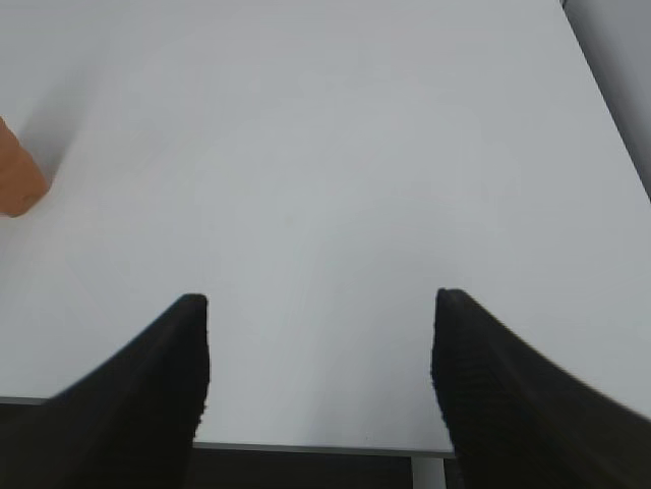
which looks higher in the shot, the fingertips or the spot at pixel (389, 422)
the fingertips
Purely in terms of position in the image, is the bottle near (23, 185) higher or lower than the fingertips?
higher
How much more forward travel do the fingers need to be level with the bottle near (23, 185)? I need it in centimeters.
32.3 centimeters
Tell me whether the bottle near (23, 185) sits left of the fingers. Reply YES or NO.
YES
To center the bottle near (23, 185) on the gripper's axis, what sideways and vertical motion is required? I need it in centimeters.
left by 25.5 centimeters, down by 7.7 centimeters
